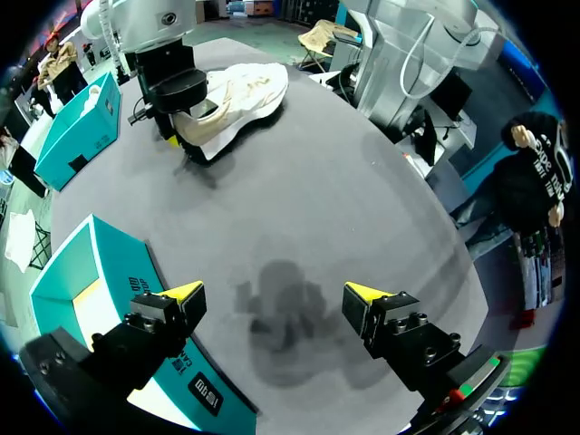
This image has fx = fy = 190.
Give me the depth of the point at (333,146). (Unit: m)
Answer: 0.391 metres.
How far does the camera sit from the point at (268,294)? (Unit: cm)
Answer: 27.5 centimetres.
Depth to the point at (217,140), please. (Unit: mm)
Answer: 321 millimetres.
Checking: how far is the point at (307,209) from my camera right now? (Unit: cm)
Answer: 33.0 centimetres.
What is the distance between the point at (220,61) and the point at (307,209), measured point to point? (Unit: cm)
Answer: 68.5 centimetres.
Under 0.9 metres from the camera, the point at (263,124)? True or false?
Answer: True.
